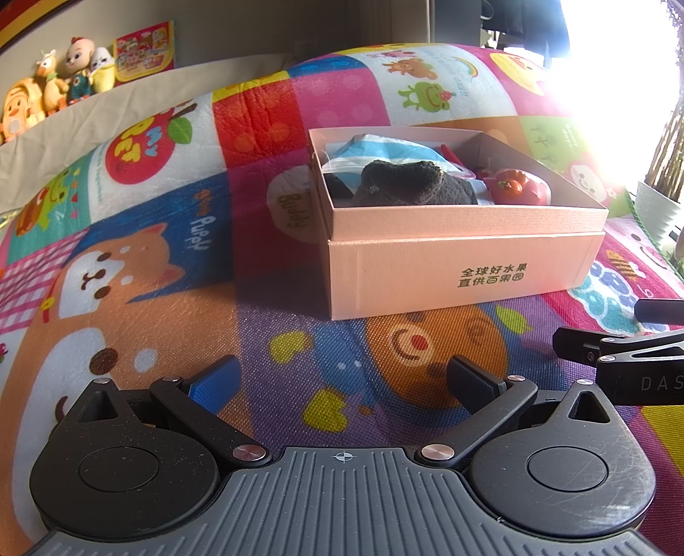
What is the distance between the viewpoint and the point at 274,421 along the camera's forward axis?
13.2 centimetres

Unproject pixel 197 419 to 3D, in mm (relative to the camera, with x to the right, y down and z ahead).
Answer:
(-38, 36, 72)

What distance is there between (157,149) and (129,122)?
700mm

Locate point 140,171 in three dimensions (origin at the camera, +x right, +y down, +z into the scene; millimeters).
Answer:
(-248, -136, 319)

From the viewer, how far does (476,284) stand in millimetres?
179

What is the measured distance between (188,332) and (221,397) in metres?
0.071

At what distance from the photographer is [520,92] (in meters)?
0.367

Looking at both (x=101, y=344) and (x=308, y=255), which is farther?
(x=308, y=255)

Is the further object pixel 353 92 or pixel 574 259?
pixel 353 92

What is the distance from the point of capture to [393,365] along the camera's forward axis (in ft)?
0.515

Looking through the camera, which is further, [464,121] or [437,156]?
[464,121]

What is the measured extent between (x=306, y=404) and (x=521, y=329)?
13.4cm

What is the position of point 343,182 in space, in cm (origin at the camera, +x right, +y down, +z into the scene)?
(0.0, -6.6, 20.6)

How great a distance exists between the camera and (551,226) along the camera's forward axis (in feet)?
0.531

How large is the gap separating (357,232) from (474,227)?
63 mm

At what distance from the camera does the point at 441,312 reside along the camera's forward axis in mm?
186

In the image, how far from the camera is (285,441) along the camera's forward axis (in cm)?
12.4

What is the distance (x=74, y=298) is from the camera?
197 millimetres

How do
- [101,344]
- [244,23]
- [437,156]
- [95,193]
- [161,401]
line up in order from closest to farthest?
[161,401], [101,344], [437,156], [95,193], [244,23]

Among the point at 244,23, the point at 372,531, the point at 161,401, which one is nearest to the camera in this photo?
the point at 372,531

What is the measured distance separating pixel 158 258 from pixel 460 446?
0.262m

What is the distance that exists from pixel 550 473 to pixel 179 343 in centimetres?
18.3

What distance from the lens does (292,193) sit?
32.2 cm
